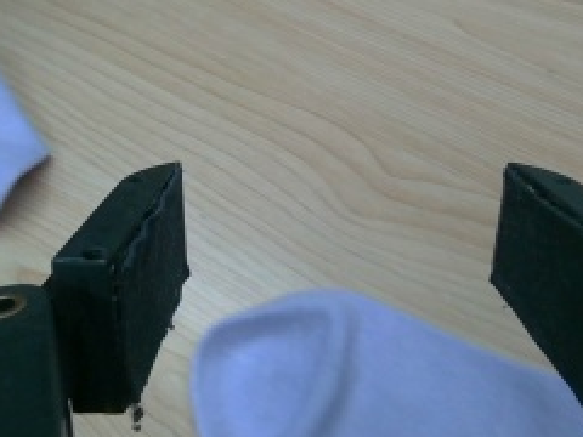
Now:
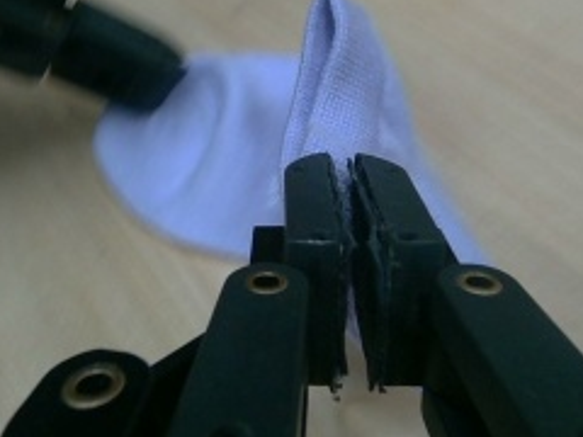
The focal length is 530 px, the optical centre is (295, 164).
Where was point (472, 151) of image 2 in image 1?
[64, 87]
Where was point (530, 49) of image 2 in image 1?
[115, 26]
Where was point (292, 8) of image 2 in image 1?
out of view
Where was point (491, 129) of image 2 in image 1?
[78, 73]
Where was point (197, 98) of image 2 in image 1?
out of view
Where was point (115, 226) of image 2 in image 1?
out of view
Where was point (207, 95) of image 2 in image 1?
out of view
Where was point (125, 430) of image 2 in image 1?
on the gripper
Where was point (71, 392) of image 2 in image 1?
on the gripper
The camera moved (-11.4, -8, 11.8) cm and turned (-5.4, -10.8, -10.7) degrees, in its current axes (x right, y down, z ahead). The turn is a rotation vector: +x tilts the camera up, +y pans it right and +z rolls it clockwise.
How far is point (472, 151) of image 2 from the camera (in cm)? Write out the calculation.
Same point in image 1: (64, 87)
Lens distortion: small
With the camera's turn undone = (64, 87) rotated by (5.4, 10.8, 10.7) degrees = (193, 10)
Parallax in x = 193 - 472 = -279 px
Pixels from centre = 193 - 295 = -102 px
Depth = (focal length * move right - pixels from centre * move ahead) / parallax = (530 * (-11.4) - (-102) * 11.8) / (-279) = (-6042 - (-1203.6)) / (-279) = -4838.4 / (-279) = 17.3 cm
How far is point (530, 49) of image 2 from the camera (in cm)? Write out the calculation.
Same point in image 1: (115, 26)
Lens distortion: small
With the camera's turn undone = (115, 26) rotated by (5.4, 10.8, 10.7) degrees = (249, -44)
Parallax in x = 249 - 530 = -281 px
Pixels from centre = 249 - 295 = -46 px
Depth = (focal length * move right - pixels from centre * move ahead) / parallax = (530 * (-11.4) - (-46) * 11.8) / (-281) = (-6042 - (-542.8)) / (-281) = -5499.2 / (-281) = 19.6 cm
